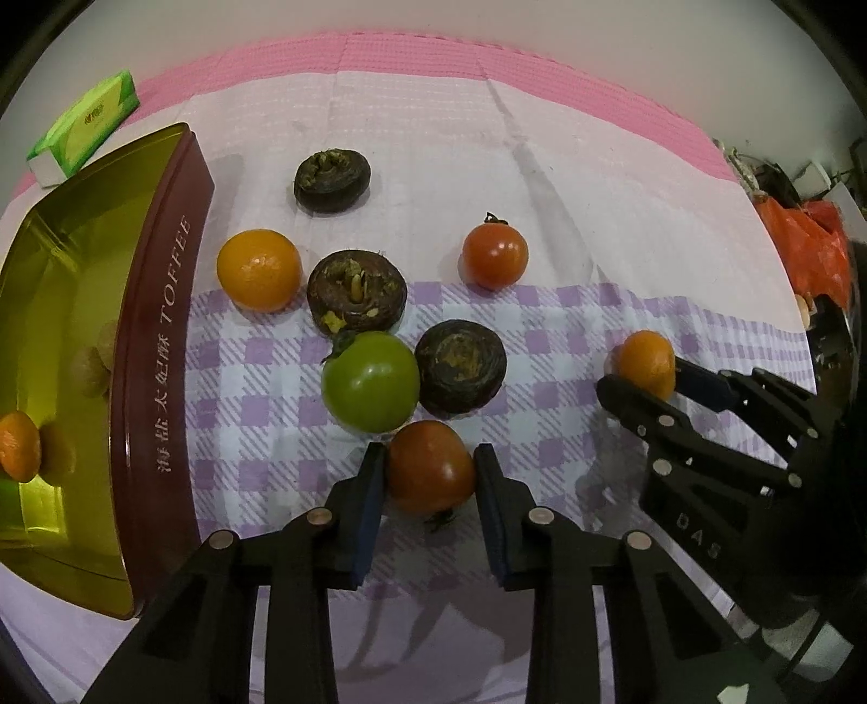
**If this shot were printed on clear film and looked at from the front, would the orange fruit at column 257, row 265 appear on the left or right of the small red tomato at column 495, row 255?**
left

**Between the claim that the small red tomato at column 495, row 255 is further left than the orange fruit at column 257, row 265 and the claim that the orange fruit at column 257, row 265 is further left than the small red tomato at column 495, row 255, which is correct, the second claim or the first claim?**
the second claim

